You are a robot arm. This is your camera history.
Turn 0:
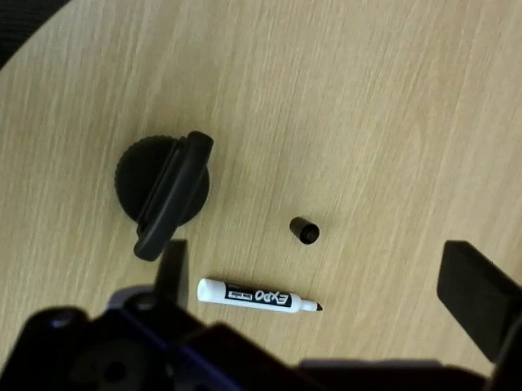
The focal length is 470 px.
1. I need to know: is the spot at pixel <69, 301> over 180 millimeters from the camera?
Yes.
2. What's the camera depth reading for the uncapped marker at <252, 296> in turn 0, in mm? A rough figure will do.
About 388 millimeters.
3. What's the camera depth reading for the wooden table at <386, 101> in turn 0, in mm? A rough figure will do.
About 403 millimeters.
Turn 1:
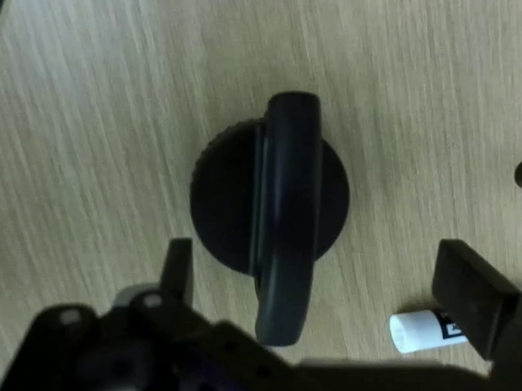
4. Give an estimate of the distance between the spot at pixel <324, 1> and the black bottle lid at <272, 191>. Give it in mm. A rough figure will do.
About 94 millimeters.
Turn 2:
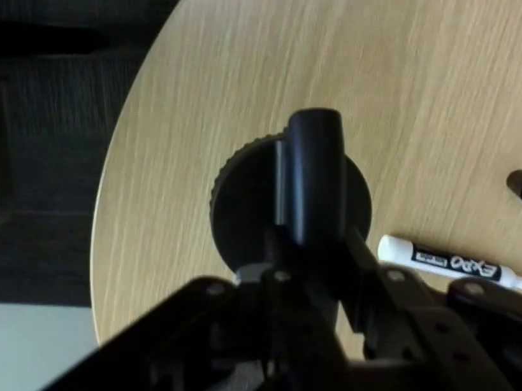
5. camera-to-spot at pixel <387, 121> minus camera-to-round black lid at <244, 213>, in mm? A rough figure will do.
About 138 millimeters.
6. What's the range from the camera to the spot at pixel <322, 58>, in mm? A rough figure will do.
About 305 millimeters.
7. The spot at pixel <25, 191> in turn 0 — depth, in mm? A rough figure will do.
About 316 millimeters.
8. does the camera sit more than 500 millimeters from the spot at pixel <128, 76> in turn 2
Yes.
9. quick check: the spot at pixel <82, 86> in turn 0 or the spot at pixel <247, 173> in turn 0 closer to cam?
The spot at pixel <82, 86> in turn 0.
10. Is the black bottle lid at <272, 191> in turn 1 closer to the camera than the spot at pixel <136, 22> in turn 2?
Yes.
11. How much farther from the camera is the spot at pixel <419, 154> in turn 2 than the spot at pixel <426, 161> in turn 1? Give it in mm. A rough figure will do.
104 millimeters.
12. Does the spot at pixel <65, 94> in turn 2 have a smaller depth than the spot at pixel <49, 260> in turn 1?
No.
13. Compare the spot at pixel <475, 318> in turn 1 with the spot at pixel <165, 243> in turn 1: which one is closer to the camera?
The spot at pixel <475, 318> in turn 1.
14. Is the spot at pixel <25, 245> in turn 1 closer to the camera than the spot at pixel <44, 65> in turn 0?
Yes.
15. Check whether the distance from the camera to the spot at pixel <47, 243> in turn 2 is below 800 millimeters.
No.
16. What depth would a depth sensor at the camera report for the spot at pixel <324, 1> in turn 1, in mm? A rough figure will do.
About 195 millimeters.
